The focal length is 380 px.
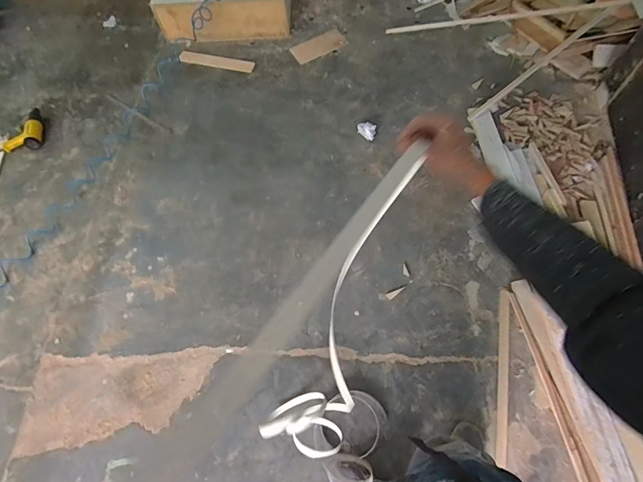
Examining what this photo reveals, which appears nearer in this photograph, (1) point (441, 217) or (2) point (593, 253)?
(2) point (593, 253)

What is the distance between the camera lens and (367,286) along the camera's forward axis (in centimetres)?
144.9

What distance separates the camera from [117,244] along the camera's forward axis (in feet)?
5.17

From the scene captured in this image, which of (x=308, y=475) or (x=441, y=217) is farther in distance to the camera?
(x=441, y=217)

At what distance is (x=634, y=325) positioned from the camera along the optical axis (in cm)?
30.7

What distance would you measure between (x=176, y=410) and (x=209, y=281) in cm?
46.4

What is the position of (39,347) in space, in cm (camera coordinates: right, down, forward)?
(-105.3, 39.9, 141.0)

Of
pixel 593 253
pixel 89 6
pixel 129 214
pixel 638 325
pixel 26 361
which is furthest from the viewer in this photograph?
pixel 89 6

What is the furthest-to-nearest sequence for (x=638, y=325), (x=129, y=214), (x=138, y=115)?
(x=138, y=115) → (x=129, y=214) → (x=638, y=325)

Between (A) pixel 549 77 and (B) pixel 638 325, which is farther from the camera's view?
(A) pixel 549 77

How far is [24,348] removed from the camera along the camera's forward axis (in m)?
1.41

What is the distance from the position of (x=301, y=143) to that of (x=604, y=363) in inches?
62.23

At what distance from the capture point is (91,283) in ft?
4.96

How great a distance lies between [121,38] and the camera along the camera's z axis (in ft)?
6.60

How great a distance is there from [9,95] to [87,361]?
4.717ft

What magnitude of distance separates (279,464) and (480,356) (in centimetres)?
76.2

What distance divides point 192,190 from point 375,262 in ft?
2.85

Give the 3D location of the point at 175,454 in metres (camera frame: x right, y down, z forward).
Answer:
(-0.488, 0.714, 1.264)

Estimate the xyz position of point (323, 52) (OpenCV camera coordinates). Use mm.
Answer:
(10, -961, 1918)

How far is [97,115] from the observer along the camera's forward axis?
1.83 m

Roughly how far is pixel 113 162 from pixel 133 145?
0.383ft

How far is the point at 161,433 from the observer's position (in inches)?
50.76

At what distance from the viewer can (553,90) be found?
69.88 inches
